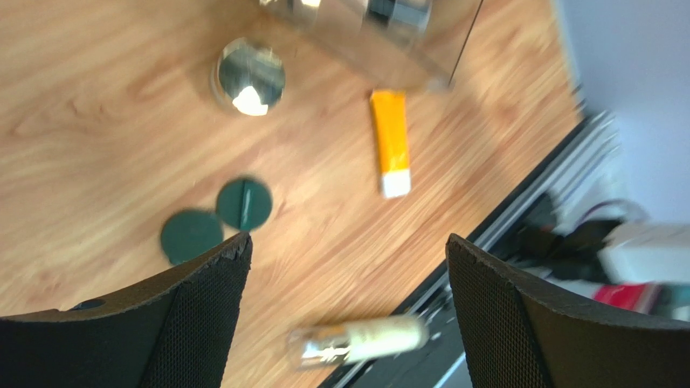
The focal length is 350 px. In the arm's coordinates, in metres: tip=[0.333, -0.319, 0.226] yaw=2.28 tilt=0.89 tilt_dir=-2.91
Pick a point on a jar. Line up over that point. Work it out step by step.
Jar: pixel (248, 77)
Spot straight below the gripper: (242, 195)
Offset right in the image: about -0.001 m
Offset up in the image: about 0.100 m
Image right, in the arm's axes = (cos(yaw), sin(yaw)) = (cos(2.28), sin(2.28)) = (-0.651, 0.759)
Image up, in the arm's axes = (-sin(yaw), cos(yaw)) = (-0.759, -0.651)
Move = offset right * image right + offset up * image up = -0.001 * (-0.651, 0.759) + 0.100 * (-0.759, -0.651) = (-0.075, -0.066) m
Goal = tip + move = (0.333, -0.319) + (-0.075, -0.066) = (0.258, -0.385) m
Distance to move = sqrt((-0.075)^2 + (-0.066)^2) = 0.100 m
Lined up already (within 0.02 m)? 0.100 >= 0.02, so no
